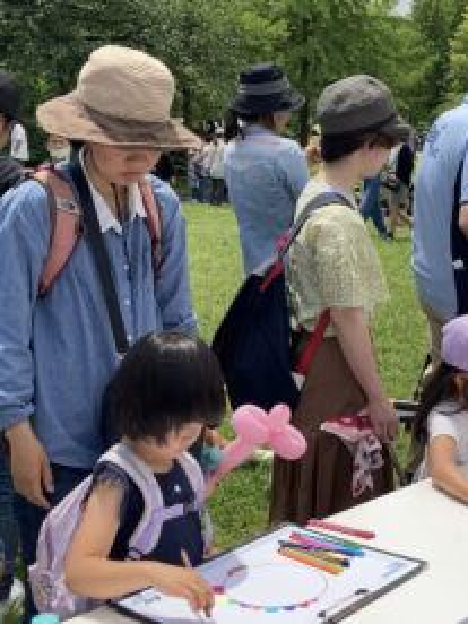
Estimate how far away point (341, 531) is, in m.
2.104
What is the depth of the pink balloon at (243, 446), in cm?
202.9
